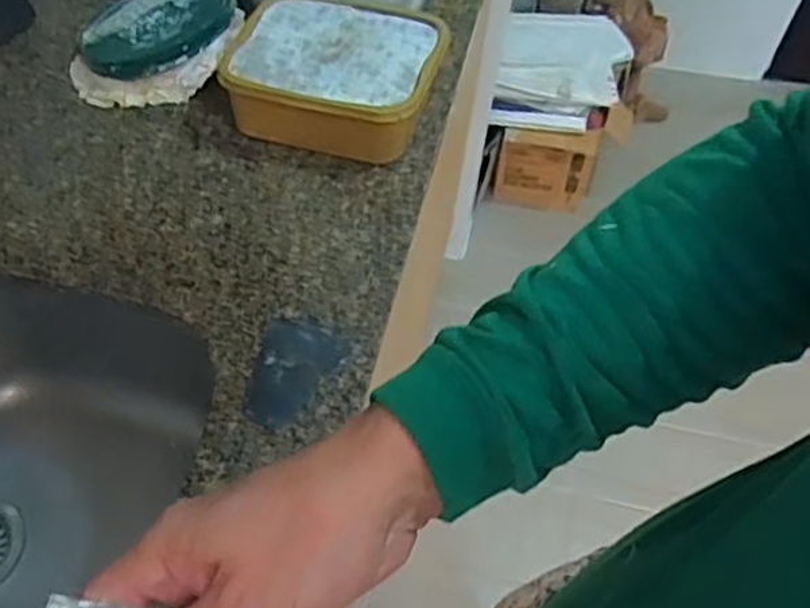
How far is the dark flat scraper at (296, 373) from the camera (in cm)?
62.4
